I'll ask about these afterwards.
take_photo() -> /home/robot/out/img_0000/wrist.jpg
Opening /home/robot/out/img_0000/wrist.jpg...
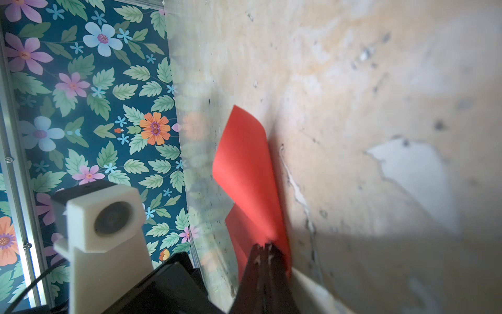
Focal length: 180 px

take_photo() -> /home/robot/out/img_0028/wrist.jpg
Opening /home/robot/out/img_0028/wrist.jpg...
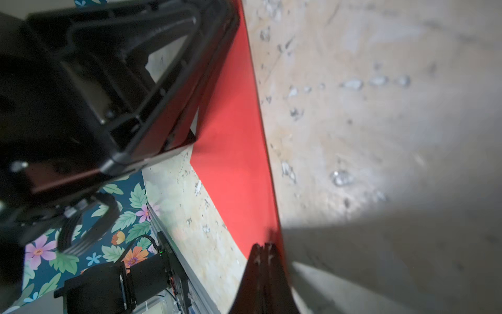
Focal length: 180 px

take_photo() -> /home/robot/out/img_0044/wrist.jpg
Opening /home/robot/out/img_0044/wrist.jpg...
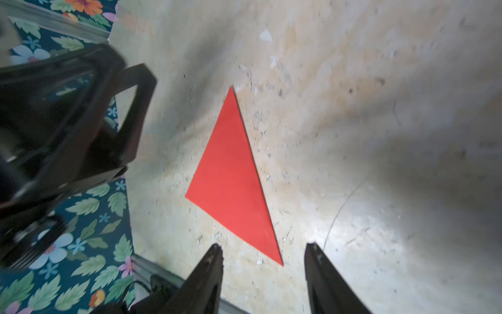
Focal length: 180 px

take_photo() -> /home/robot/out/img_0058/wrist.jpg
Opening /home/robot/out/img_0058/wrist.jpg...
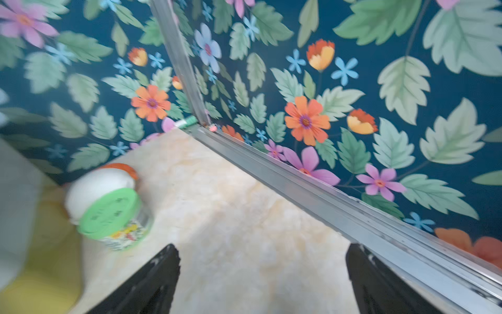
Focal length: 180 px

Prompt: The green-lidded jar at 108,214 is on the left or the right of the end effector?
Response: Left

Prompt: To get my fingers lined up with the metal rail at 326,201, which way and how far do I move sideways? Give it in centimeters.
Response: 10.7 cm to the right

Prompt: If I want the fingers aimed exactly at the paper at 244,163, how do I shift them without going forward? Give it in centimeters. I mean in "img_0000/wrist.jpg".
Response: 0.7 cm to the left, then 4.9 cm up

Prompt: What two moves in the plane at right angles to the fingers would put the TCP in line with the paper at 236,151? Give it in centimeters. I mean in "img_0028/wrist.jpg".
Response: 1.4 cm to the left, then 4.3 cm up

